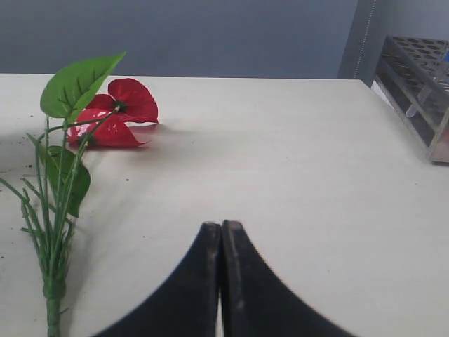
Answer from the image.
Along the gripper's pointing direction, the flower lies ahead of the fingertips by 13.4 inches.
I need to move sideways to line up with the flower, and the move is 5.3 inches to the left.
